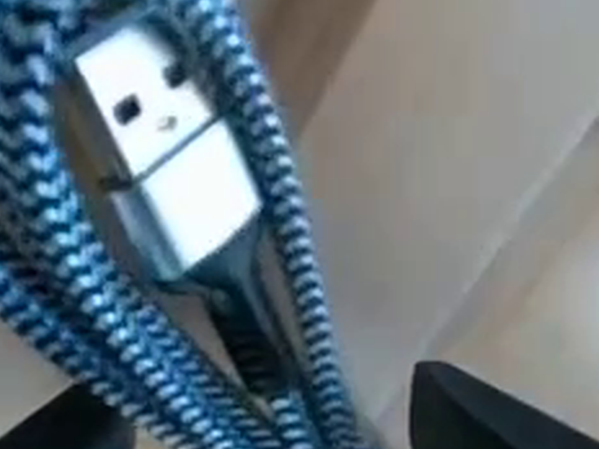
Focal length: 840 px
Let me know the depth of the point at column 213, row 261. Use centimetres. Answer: 7.8 cm
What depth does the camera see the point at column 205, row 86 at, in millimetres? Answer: 74 mm
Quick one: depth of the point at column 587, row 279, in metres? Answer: 0.120 m
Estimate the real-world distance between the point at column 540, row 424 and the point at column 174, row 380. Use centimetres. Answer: 3.8 cm
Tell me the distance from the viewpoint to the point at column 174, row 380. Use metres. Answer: 0.081 m
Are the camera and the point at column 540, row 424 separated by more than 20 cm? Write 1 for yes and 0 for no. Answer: 0
